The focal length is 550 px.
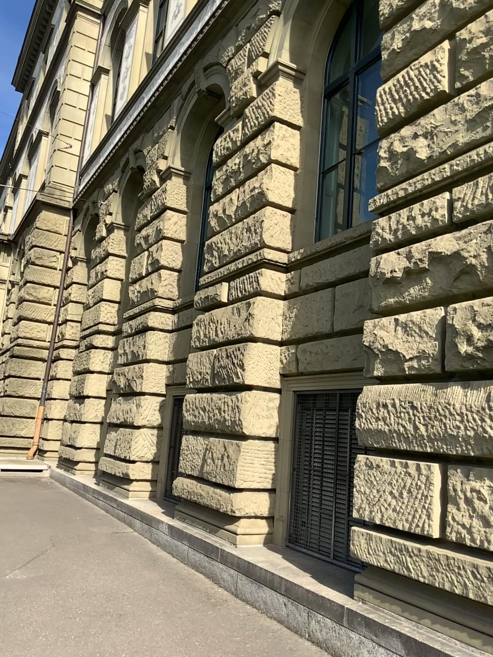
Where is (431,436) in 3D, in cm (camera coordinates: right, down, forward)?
(118, 73, 346)

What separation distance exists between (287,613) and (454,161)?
3.54 m

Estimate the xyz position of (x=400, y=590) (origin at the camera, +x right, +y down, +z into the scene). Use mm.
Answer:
(998, 1731, 3523)

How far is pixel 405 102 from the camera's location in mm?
4324

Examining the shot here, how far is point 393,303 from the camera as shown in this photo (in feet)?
13.3

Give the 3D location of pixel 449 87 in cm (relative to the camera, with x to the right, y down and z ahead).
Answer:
(146, -168, 392)

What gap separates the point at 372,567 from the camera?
12.2ft

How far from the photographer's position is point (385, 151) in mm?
4426

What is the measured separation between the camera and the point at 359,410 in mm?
4086

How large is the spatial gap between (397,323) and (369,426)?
0.77 m

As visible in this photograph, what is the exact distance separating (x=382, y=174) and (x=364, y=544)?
2.82 metres

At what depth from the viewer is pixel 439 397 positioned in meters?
3.47

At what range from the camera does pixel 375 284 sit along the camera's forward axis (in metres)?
4.23

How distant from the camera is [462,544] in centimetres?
317

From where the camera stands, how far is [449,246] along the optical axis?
3.65 metres
